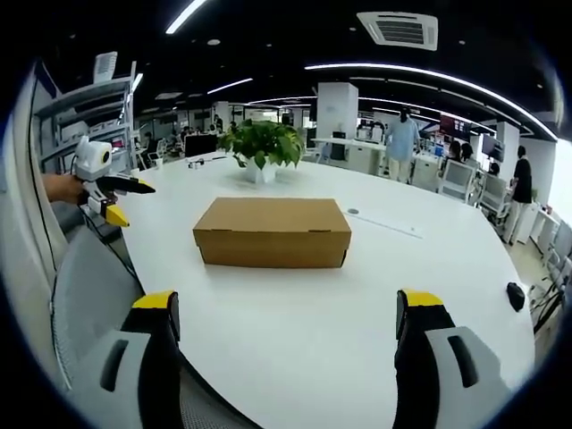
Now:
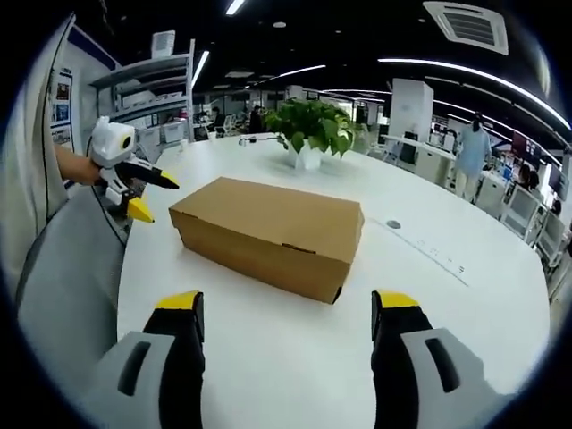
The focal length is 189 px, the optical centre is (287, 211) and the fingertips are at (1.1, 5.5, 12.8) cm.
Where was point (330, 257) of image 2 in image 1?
[339, 231]
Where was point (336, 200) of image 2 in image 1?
[317, 200]
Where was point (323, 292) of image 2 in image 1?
[332, 259]
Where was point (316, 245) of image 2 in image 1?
[327, 227]
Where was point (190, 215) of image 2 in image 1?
[222, 230]
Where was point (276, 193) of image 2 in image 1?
[271, 202]
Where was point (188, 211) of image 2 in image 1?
[215, 227]
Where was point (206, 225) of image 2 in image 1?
[235, 235]
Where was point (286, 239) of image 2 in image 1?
[306, 228]
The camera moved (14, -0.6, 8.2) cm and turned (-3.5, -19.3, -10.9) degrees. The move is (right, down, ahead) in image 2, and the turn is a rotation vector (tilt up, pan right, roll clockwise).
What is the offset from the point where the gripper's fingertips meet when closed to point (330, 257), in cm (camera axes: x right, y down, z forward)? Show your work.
Same point in image 1: (339, 231)
Lens distortion: small
Corrected for the turn = (339, 231) rotated by (3.5, 19.3, 10.9) degrees = (412, 239)
Shift in x = 412 − 330 = 82 px
Pixels from centre = 412 − 287 = 125 px
Depth = (focal length × move right − pixels from centre × move ahead) / shift = (189 × 14 − 125 × 8.2) / 82 = (2646 − 1025) / 82 = 1621 / 82 = 19.8 cm
Right of the camera ≈ 4.8 cm
Down from the camera ≈ 5.0 cm
Offset = (right, down, depth) − fingertips = (4.8, 5.0, 19.8) − (1.1, 5.5, 12.8) = (3.7, -0.5, 7.0) cm
Is that point where the fingertips would close? no
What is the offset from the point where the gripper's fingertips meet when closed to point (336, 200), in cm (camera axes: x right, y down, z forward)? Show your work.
Same point in image 1: (317, 200)
Lens distortion: small
Corrected for the turn = (317, 200) rotated by (3.5, 19.3, 10.9) degrees = (392, 199)
Shift in x = 392 − 336 = 56 px
Pixels from centre = 392 − 287 = 105 px
Depth = (focal length × move right − pixels from centre × move ahead) / shift = (189 × 14 − 105 × 8.2) / 56 = (2646 − 861) / 56 = 1785 / 56 = 31.9 cm
Right of the camera ≈ 8.6 cm
Down from the camera ≈ -1.9 cm
Offset = (right, down, depth) − fingertips = (8.6, -1.9, 31.9) − (1.1, 5.5, 12.8) = (7.5, -7.4, 19.1) cm
Is that point where the fingertips would close? no
